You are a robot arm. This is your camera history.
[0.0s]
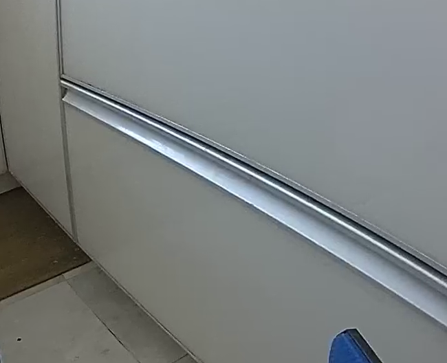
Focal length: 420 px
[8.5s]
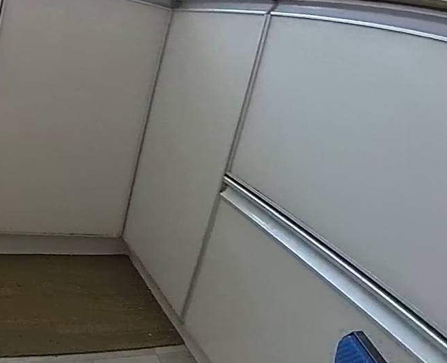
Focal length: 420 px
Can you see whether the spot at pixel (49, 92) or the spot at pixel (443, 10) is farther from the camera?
The spot at pixel (49, 92)
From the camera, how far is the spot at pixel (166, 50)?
99.4 cm
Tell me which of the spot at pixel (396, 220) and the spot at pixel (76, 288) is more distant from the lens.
The spot at pixel (76, 288)
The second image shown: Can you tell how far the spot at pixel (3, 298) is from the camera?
83.7 cm
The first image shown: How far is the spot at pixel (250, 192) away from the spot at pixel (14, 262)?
65.4 cm
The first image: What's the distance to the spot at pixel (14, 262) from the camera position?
82.4 cm
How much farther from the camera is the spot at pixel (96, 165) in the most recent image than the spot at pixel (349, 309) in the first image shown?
67.4 cm
